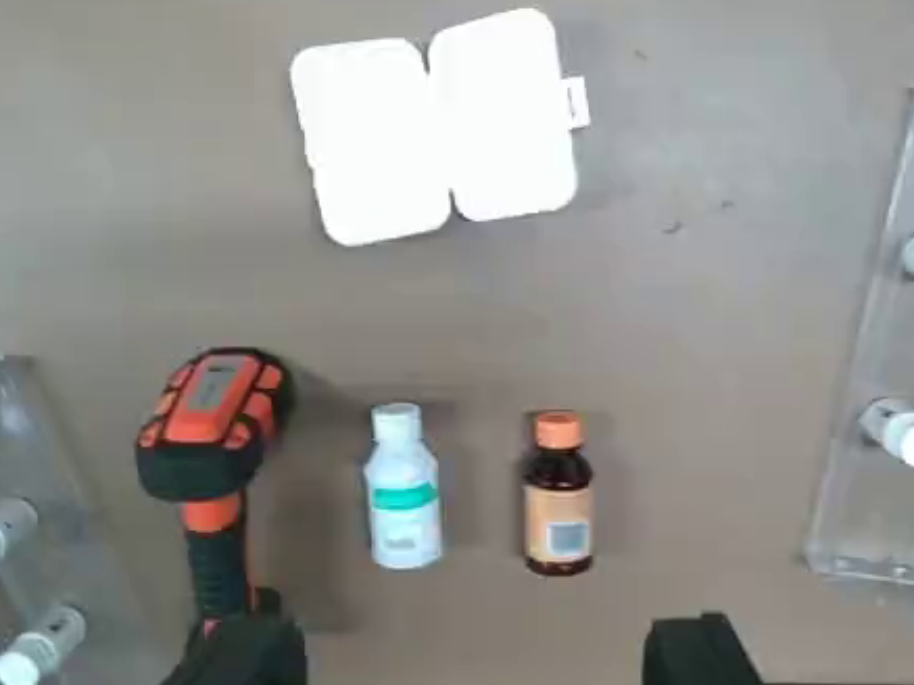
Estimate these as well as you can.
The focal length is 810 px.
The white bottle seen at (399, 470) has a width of 4.2cm.
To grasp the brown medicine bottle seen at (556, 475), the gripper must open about 4.2cm.
